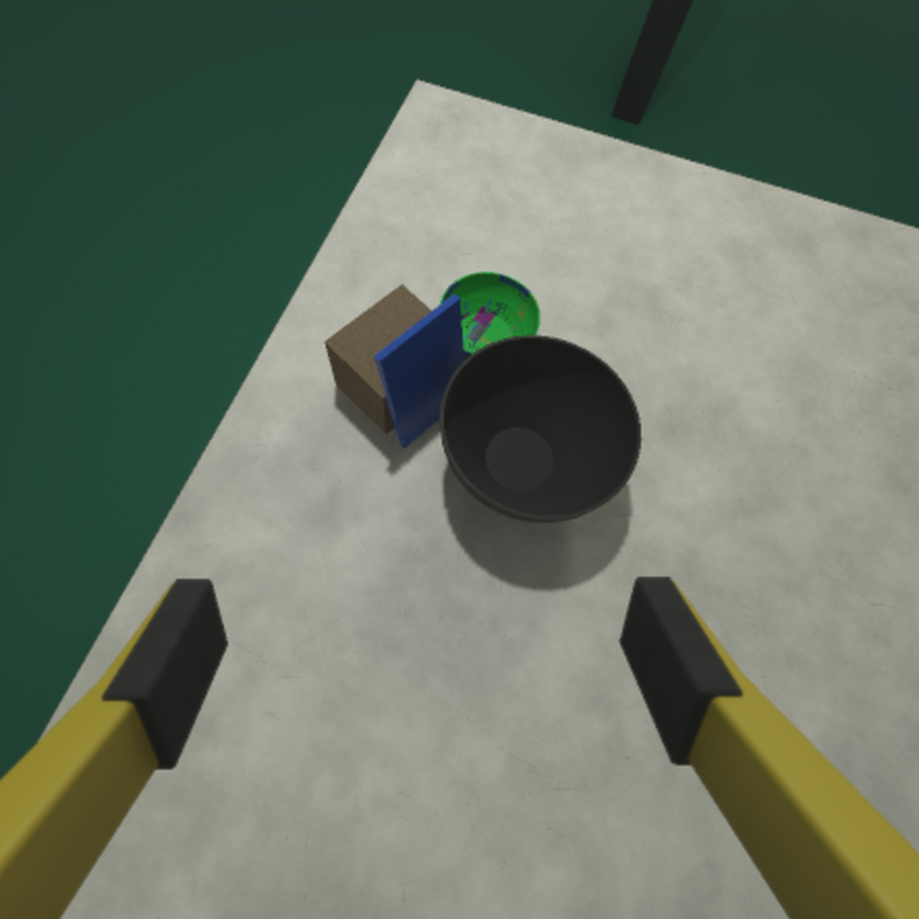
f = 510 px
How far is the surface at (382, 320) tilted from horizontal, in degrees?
0°
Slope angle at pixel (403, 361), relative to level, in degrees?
77°
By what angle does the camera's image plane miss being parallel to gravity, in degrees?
68°
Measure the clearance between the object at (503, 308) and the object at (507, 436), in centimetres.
1.4 centimeters
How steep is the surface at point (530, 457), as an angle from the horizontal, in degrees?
0°
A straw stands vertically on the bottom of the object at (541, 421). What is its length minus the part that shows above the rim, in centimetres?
8.3 centimeters
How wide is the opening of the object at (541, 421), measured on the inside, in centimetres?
15.7 centimeters
